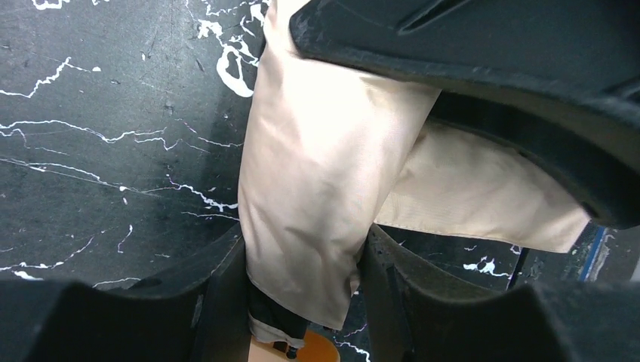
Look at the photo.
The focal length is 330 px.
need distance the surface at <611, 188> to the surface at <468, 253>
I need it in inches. 4.0
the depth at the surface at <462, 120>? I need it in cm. 12.7
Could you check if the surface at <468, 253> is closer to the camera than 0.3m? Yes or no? Yes
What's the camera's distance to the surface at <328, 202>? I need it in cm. 10.4
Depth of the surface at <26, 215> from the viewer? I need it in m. 0.126
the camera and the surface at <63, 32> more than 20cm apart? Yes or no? No
